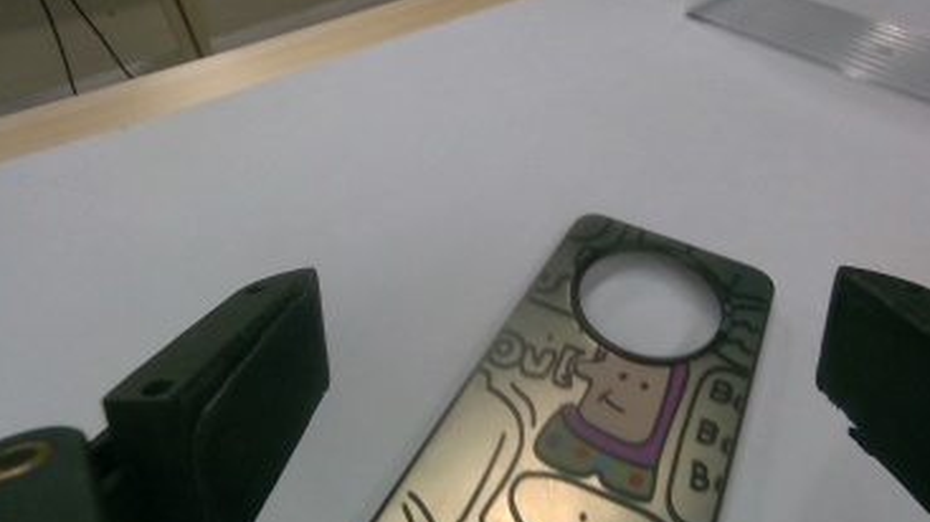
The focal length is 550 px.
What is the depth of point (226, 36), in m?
1.388
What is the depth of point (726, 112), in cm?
30.2
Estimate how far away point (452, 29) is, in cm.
36.8
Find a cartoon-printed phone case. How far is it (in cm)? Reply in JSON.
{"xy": [571, 464], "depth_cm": 15.1}
